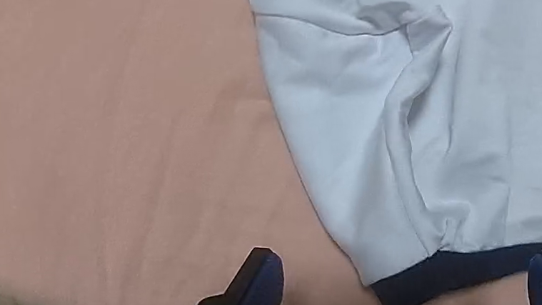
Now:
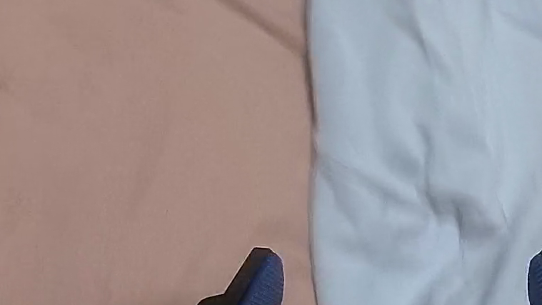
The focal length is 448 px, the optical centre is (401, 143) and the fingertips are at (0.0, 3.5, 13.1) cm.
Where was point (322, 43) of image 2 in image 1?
out of view
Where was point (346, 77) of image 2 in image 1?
out of view
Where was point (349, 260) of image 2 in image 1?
[304, 91]
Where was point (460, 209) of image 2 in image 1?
[401, 20]
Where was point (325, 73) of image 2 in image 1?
out of view
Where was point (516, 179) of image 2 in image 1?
out of view
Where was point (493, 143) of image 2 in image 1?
out of view
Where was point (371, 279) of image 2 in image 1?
[330, 104]
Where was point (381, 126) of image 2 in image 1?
out of view
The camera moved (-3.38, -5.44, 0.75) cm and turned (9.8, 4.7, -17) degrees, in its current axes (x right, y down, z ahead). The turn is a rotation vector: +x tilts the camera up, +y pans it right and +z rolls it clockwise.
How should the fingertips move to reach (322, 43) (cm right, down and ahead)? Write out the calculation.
Same point in image 1: out of view, so can't triangulate
Depth by eye ≈ 20.8 cm
Right of the camera ≈ -3.8 cm
Down from the camera ≈ -4.8 cm
From the fingertips = (right, down, depth) - fingertips = (-3.8, -4.8, 20.8) - (0.0, 3.5, 13.1) = (-3.8, -8.3, 7.7) cm
Between the fingers? no
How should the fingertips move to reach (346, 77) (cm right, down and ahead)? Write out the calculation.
Same point in image 1: out of view, so can't triangulate
Depth by eye ≈ 20.6 cm
Right of the camera = (x - centre x) · depth / focal length = (346 - 401) · 20.6 / 448 = -2.5 cm
Down from the camera = (y - centre y) · depth / focal length = (77 - 143) · 20.6 / 448 = -3.0 cm
From the fingertips = (right, down, depth) - fingertips = (-2.5, -3.0, 20.6) - (0.0, 3.5, 13.1) = (-2.5, -6.5, 7.5) cm
Between the fingers? no
